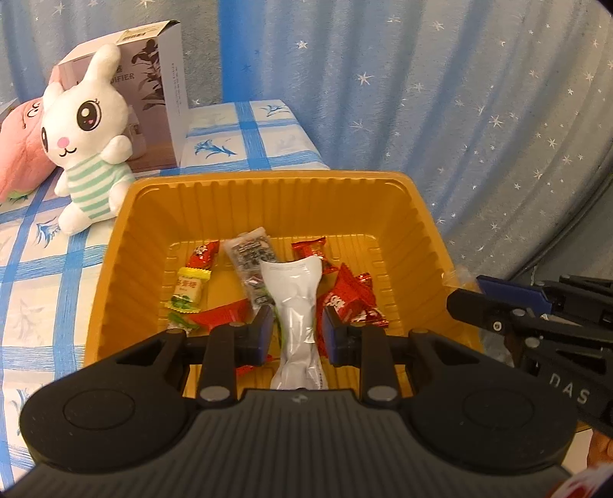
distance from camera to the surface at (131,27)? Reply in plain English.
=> Roughly 312 mm from the viewpoint.
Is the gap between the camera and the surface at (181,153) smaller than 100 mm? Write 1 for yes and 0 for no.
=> 0
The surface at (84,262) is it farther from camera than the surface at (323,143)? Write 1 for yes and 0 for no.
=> 0
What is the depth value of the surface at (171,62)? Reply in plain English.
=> I'd estimate 285 mm.
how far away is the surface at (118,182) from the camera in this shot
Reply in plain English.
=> Maybe 248 mm.
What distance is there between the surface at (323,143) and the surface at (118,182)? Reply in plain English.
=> I get 433 mm.
